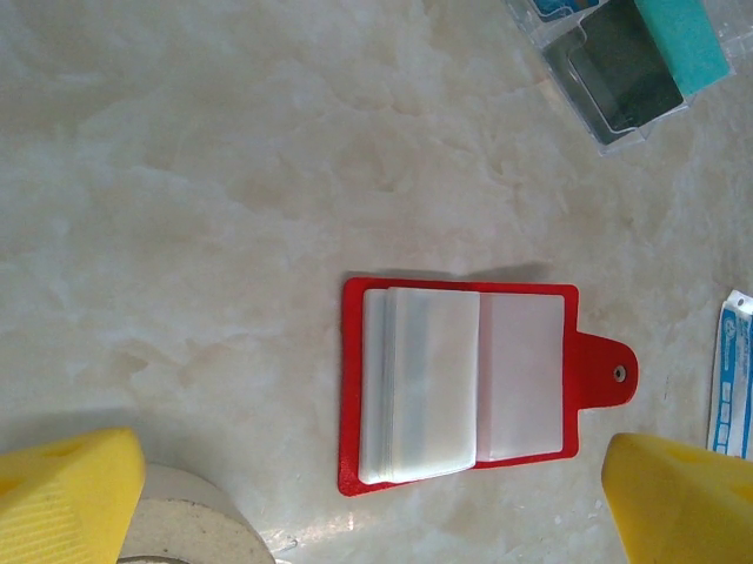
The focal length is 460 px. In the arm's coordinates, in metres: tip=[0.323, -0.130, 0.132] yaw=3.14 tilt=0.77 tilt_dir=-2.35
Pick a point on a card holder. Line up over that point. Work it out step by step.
Card holder: at (459, 389)
Where the gripper would land: (210, 383)
Error right in the image ≈ 0.126 m
Error up in the image ≈ -0.011 m
Image right, in the arm's axes = (cos(yaw), sin(yaw)) = (cos(3.14), sin(3.14)) = (-1.000, 0.002)
Image up, in the arm's axes = (-sin(yaw), cos(yaw)) = (-0.002, -1.000)
Move = error right · image right + error up · image up = 0.126 · (-1.000, 0.002) + (-0.011) · (-0.002, -1.000) = (-0.126, 0.011) m
New position = tip + move = (0.323, -0.130) + (-0.126, 0.011) = (0.197, -0.119) m
Distance to move = √((-0.126)² + 0.011²) = 0.126 m
Lined up before moving (within 0.02 m)? 0.126 ≥ 0.02, so no
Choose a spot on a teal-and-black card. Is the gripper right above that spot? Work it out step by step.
Teal-and-black card: at (637, 59)
Where the gripper would land: (210, 383)
Error right in the image ≈ 0.253 m
Error up in the image ≈ 0.196 m
Image right, in the arm's axes = (cos(yaw), sin(yaw)) = (cos(3.14), sin(3.14)) = (-1.000, 0.002)
Image up, in the arm's axes = (-sin(yaw), cos(yaw)) = (-0.002, -1.000)
Move = error right · image right + error up · image up = 0.253 · (-1.000, 0.002) + 0.196 · (-0.002, -1.000) = (-0.253, -0.195) m
New position = tip + move = (0.323, -0.130) + (-0.253, -0.195) = (0.070, -0.325) m
Distance to move = √((-0.253)² + (-0.195)²) = 0.319 m
Lined up (within 0.02 m)? 0.319 ≥ 0.02, so no
